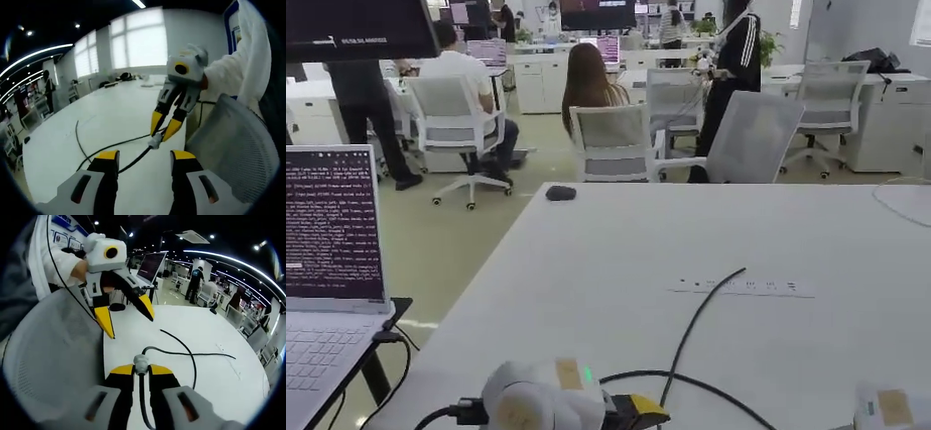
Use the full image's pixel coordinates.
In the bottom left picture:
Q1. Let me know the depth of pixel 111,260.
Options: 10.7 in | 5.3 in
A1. 5.3 in

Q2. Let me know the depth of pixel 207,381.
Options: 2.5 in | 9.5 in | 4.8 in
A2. 9.5 in

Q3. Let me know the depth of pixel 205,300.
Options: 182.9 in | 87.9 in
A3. 87.9 in

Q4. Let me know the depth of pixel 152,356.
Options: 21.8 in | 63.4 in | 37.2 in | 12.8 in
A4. 12.8 in

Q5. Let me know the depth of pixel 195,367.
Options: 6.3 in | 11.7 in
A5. 11.7 in

